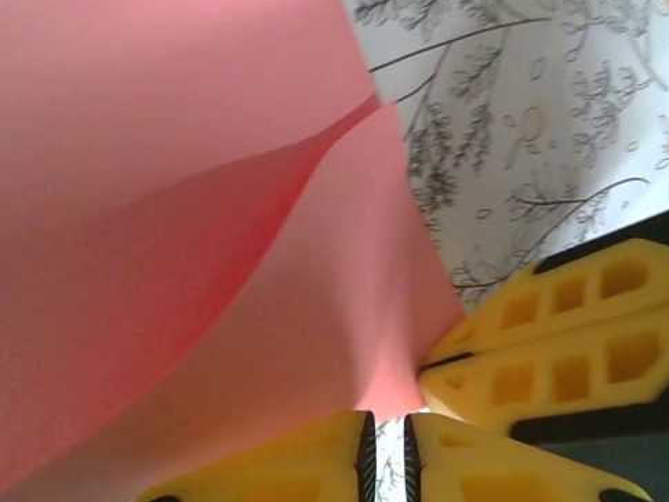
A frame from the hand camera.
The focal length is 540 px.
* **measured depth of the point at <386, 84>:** 4.2 inches
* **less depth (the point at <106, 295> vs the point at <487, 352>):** the point at <106, 295>
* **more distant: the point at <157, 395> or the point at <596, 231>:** the point at <596, 231>
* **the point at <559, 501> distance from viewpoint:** 2.5 inches
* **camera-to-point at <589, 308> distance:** 4.0 inches
